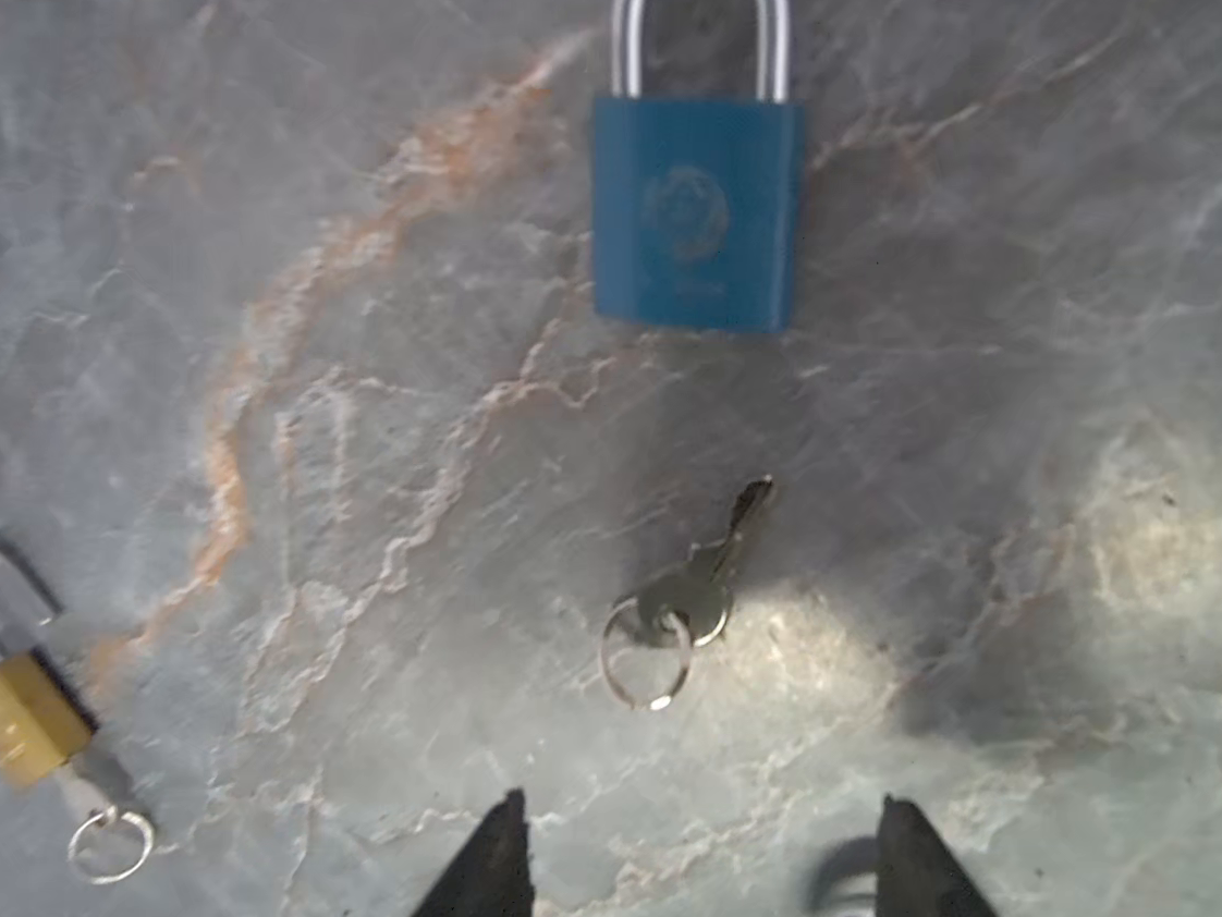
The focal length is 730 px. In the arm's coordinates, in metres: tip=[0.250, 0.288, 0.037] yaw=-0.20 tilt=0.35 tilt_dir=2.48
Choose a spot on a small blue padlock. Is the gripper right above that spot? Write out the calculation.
Small blue padlock: at (695, 162)
Going straight down, the gripper lands at: (741, 714)
Error right in the image ≈ -0.004 m
Error up in the image ≈ 0.078 m
Image right, in the arm's axes = (cos(yaw), sin(yaw)) = (cos(-0.20), sin(-0.20)) = (0.980, -0.199)
Image up, in the arm's axes = (-sin(yaw), cos(yaw)) = (0.199, 0.980)
Move = error right × image right + error up × image up = -0.004 × (0.980, -0.199) + 0.078 × (0.199, 0.980) = (0.012, 0.077) m
Goal = tip + move = (0.250, 0.288) + (0.012, 0.077) = (0.262, 0.365) m
Length of the move = √(0.012² + 0.077²) = 0.078 m
Lined up (within 0.02 m)? 0.078 ≥ 0.02, so no
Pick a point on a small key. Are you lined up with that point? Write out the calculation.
Small key: at (695, 594)
Going straight down, the gripper lands at: (741, 714)
Error right in the image ≈ -0.008 m
Error up in the image ≈ 0.020 m
Image right, in the arm's axes = (cos(yaw), sin(yaw)) = (cos(-0.20), sin(-0.20)) = (0.980, -0.199)
Image up, in the arm's axes = (-sin(yaw), cos(yaw)) = (0.199, 0.980)
Move = error right × image right + error up × image up = -0.008 × (0.980, -0.199) + 0.020 × (0.199, 0.980) = (-0.004, 0.021) m
Goal = tip + move = (0.250, 0.288) + (-0.004, 0.021) = (0.246, 0.309) m
Length of the move = √((-0.004)² + 0.021²) = 0.021 m
Lined up (within 0.02 m)? 0.021 ≥ 0.02, so no
